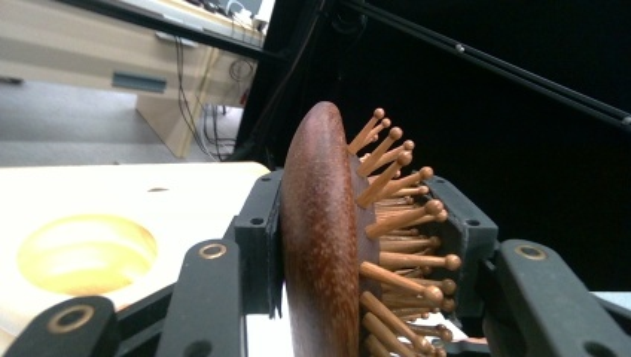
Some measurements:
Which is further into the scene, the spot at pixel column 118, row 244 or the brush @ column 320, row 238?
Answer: The spot at pixel column 118, row 244.
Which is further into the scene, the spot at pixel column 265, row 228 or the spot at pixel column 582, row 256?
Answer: The spot at pixel column 582, row 256.
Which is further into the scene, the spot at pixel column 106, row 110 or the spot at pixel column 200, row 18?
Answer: The spot at pixel column 106, row 110.
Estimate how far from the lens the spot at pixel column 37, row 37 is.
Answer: 106.5cm.
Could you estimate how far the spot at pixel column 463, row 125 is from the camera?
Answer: 111.5cm.
